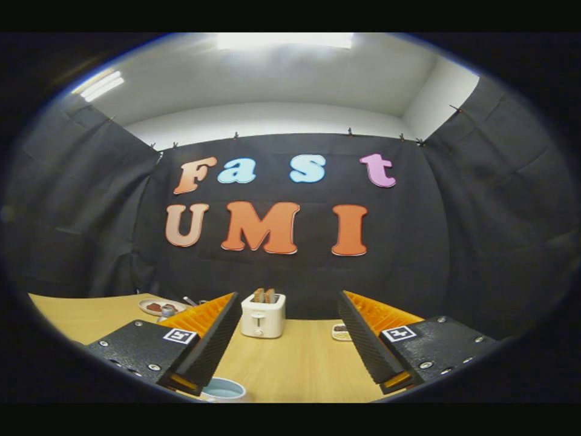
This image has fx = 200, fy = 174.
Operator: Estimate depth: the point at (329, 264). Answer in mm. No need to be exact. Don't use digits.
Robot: Eight hundred seventy-four millimetres
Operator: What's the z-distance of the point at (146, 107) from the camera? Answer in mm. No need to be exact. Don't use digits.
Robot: One thousand three hundred ninety-two millimetres
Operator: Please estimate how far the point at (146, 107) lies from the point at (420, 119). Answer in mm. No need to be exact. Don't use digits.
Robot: Two thousand six hundred fifty-two millimetres
